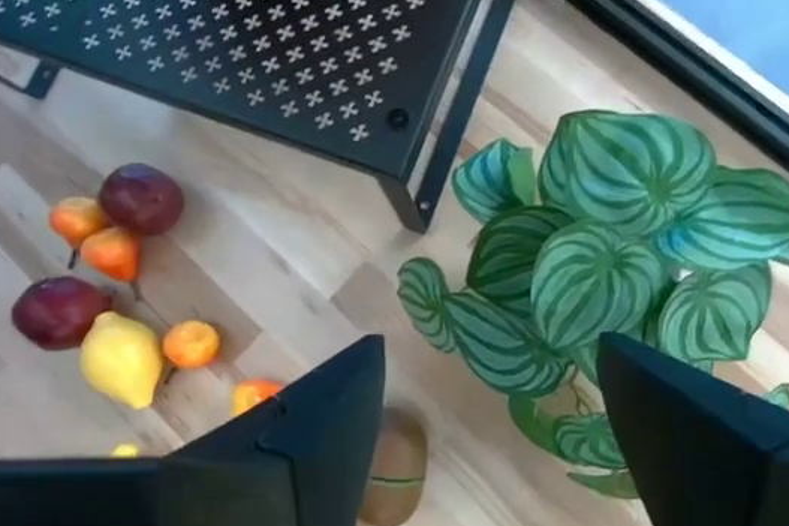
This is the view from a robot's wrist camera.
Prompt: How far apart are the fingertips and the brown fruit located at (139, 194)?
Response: 291 millimetres

